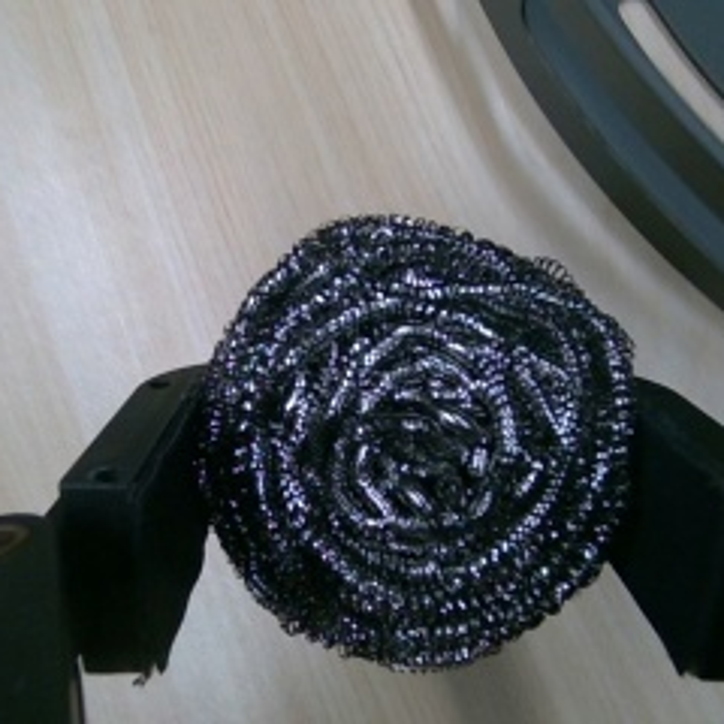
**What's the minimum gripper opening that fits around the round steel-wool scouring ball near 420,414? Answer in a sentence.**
From the image, the width of the round steel-wool scouring ball near 420,414 is estimated at 48 mm.

